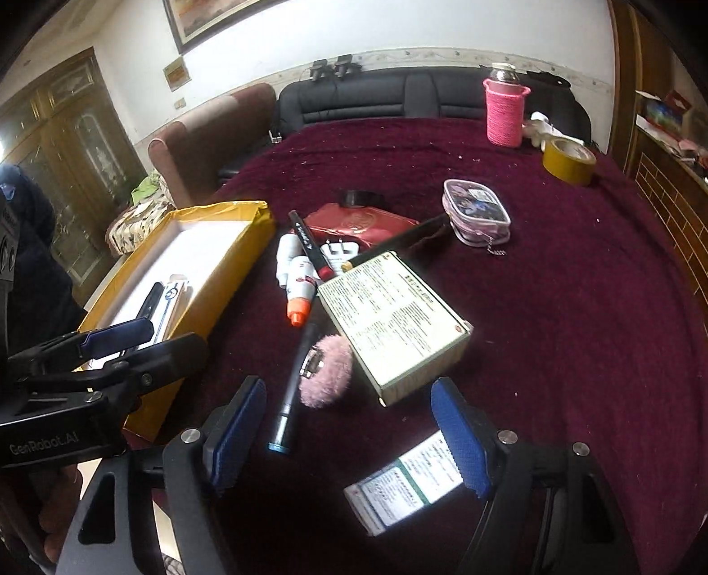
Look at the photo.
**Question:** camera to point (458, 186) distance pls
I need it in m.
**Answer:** 0.311 m

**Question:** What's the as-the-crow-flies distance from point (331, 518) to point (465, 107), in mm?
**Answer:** 1614 mm

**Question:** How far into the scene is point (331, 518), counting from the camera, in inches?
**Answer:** 5.3 in

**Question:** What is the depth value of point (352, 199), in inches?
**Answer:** 12.7 in

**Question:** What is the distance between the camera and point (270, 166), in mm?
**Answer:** 549 mm

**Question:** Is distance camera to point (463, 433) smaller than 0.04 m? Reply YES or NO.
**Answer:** NO

